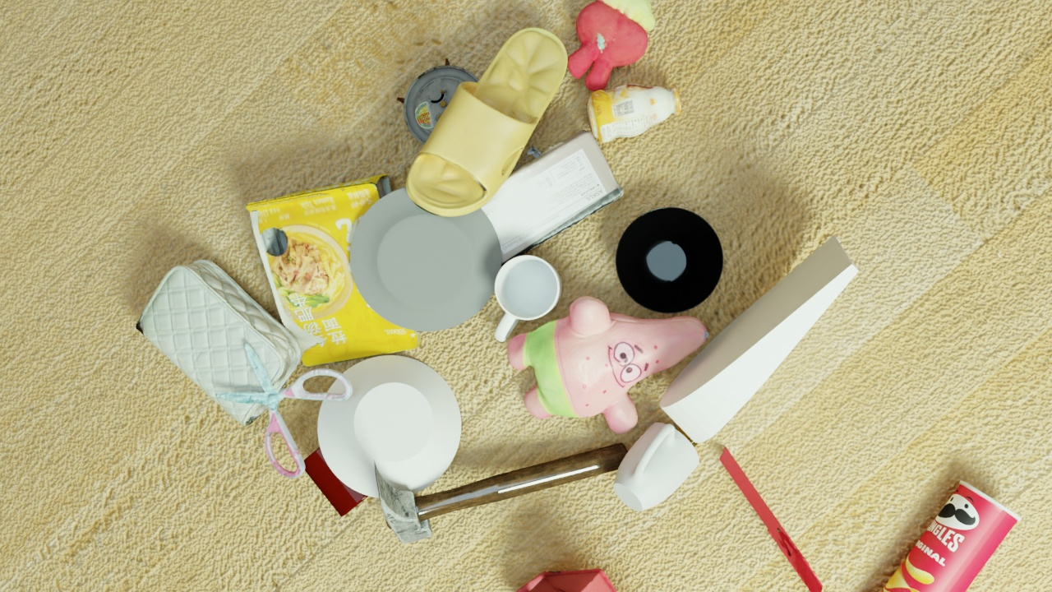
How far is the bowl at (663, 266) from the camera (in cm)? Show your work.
Edges: (615, 260), (723, 260)
Physical size ≈ 13.0 cm
Size in pixels = 723 - 615 = 108 px
Focal length ≈ 750 px
Depth = focal length × physical size / size in pixels = 750 × 13.0 / 108 = 90.3 cm
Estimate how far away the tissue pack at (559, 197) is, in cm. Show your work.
Edges: (493, 229), (607, 161)
Physical size ≈ 16.1 cm
Size in pixels = √((607 - 493)² + (229 - 161)²) = 133 px
Depth = focal length × physical size / size in pixels = 750 × 16.1 / 133 = 90.8 cm
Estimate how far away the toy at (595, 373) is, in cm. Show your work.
Edges: (508, 344), (703, 344)
Physical size ≈ 22.9 cm
Size in pixels = 703 - 508 = 195 px
Depth = focal length × physical size / size in pixels = 750 × 22.9 / 195 = 88.1 cm
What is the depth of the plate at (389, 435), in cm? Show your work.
Edges: (317, 426), (461, 426)
Physical size ≈ 17.4 cm
Size in pixels = 461 - 317 = 144 px
Depth = focal length × physical size / size in pixels = 750 × 17.4 / 144 = 90.6 cm
